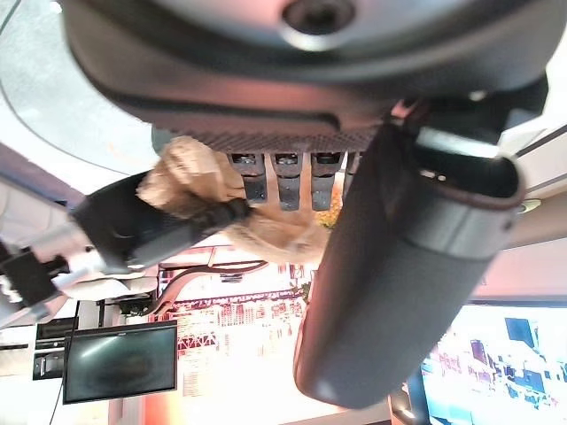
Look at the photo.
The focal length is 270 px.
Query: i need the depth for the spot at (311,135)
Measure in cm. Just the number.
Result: 6.8
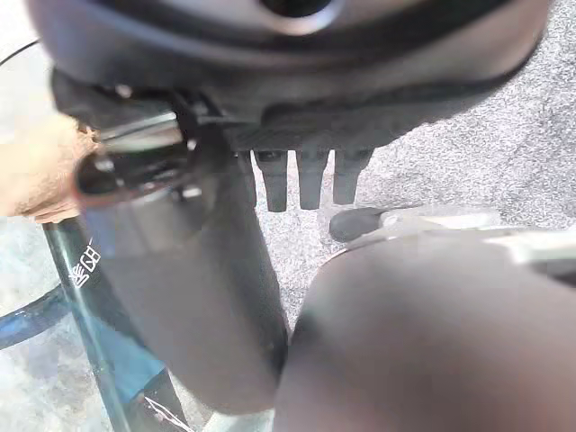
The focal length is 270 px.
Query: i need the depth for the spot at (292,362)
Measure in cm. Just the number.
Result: 8.0
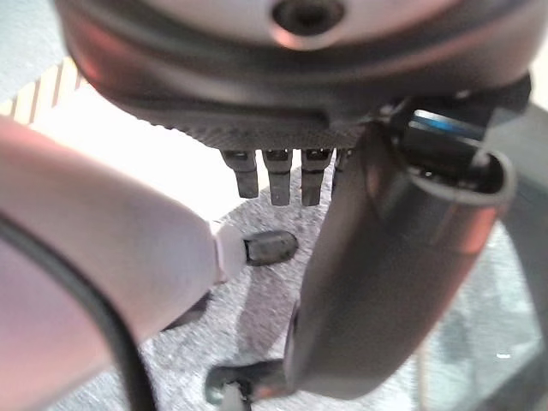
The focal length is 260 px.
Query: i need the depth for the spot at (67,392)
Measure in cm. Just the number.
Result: 9.1
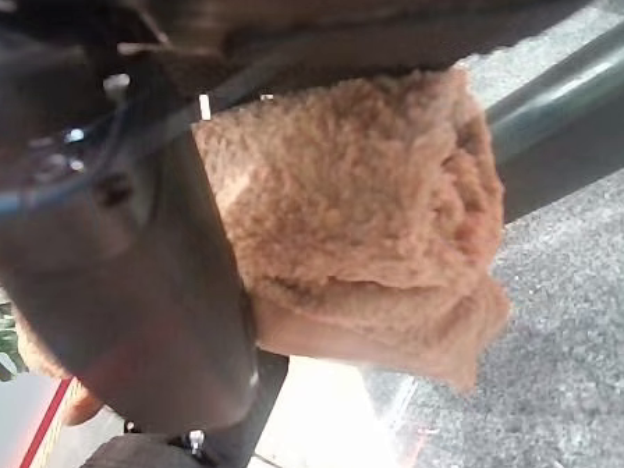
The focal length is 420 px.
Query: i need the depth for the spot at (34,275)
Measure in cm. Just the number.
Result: 6.3
